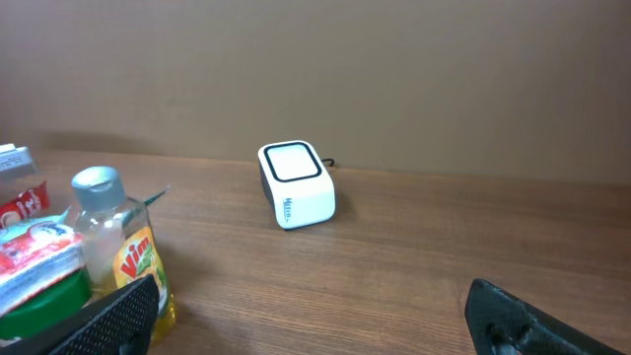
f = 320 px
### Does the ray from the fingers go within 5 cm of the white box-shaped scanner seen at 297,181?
no

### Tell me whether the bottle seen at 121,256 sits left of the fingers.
yes

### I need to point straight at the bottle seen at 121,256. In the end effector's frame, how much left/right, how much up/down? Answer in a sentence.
You'd move 15.0 cm left and 8.9 cm down.

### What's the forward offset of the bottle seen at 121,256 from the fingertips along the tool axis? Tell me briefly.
Something like 12.7 cm.

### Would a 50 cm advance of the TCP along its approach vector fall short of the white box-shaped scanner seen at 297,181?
no

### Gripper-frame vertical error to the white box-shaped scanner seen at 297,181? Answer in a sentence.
It's 12.0 cm down.

